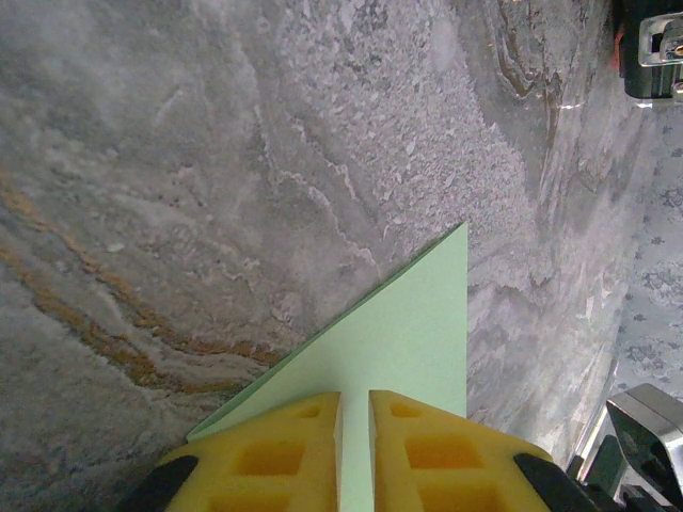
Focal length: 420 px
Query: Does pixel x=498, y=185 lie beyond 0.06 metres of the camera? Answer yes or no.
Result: yes
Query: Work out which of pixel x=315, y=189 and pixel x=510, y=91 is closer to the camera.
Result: Pixel x=315, y=189, it seems.
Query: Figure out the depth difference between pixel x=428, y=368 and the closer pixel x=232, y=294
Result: Around 0.063 metres, I think.
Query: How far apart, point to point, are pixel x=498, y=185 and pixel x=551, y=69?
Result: Around 0.056 metres, point to point.
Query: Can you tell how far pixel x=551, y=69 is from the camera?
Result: Somewhere near 0.160 metres.
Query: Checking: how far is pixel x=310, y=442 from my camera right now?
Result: The depth is 0.068 metres.
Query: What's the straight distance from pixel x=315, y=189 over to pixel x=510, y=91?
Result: The distance is about 0.092 metres.
